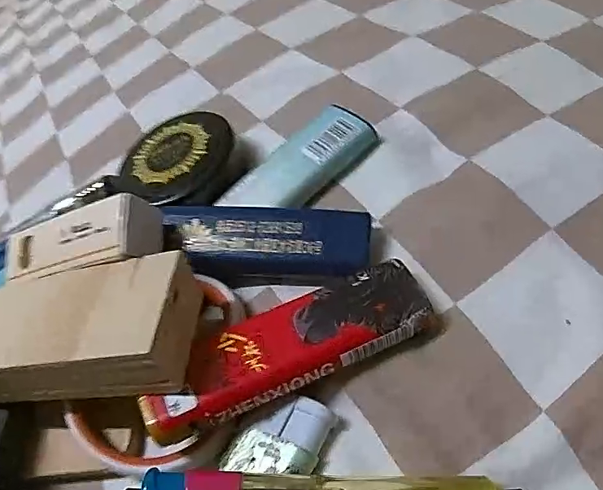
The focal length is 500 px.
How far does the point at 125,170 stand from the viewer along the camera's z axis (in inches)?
7.32

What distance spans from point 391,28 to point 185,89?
0.335 ft

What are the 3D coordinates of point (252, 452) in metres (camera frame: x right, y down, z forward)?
(-0.012, 0.050, 0.115)

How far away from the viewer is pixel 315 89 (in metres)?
0.206

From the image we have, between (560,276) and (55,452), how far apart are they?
0.526ft

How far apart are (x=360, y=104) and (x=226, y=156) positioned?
5.7cm

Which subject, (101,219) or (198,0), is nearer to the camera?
(101,219)

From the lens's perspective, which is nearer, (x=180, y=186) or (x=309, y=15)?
(x=180, y=186)

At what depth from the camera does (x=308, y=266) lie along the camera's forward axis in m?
0.143

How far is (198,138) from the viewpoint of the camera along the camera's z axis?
0.599ft

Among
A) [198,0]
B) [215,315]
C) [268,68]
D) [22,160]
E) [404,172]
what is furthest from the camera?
[198,0]

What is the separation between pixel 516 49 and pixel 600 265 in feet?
0.372

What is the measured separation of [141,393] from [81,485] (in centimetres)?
4.7

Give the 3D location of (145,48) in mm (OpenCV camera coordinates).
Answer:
(-96, -127, 288)

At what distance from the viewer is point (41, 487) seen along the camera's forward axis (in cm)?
13.3

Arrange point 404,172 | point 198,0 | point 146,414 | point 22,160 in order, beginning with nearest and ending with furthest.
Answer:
point 146,414 < point 404,172 < point 22,160 < point 198,0

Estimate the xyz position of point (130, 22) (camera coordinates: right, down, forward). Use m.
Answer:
(-0.121, -0.166, 0.324)

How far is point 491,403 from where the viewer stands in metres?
0.112

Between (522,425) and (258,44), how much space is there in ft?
0.704

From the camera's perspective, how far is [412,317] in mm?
123

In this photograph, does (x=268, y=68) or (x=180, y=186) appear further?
(x=268, y=68)

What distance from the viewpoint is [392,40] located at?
215 mm

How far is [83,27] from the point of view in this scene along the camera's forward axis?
1.162 feet
